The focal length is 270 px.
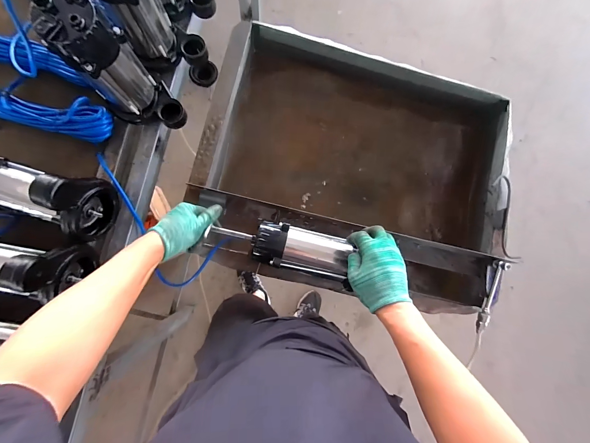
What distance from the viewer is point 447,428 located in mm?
333

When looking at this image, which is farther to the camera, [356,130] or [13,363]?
[356,130]

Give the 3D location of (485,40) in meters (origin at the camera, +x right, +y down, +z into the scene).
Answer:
(1.166, -1.106, 1.660)

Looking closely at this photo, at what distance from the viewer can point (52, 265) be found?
0.450 metres

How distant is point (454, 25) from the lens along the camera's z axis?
5.397 ft

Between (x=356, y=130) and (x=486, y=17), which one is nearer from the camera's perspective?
(x=356, y=130)

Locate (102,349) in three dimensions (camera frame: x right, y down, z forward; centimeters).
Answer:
(-24.5, 16.3, 34.6)

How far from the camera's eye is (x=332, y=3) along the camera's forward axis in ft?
5.337

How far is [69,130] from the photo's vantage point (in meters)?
0.556

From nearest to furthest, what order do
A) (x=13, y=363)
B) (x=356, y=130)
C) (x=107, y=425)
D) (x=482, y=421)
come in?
(x=13, y=363) → (x=482, y=421) → (x=356, y=130) → (x=107, y=425)

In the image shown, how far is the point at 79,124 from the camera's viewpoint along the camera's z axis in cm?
55.6

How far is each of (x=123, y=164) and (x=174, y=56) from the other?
27.0 centimetres

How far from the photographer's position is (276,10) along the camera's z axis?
1.634 m

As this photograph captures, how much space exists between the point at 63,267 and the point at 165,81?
0.440 metres

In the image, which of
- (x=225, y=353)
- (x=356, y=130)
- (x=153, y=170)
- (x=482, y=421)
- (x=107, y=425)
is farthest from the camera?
(x=107, y=425)

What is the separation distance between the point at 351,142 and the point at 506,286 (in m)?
1.575

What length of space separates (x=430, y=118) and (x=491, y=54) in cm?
142.6

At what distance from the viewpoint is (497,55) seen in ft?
5.419

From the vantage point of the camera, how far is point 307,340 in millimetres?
441

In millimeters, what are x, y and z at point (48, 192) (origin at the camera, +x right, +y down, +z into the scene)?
(-388, -46, 426)

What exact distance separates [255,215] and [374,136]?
403 mm

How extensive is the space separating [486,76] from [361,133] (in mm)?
1529

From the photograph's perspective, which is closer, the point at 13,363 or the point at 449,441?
the point at 13,363
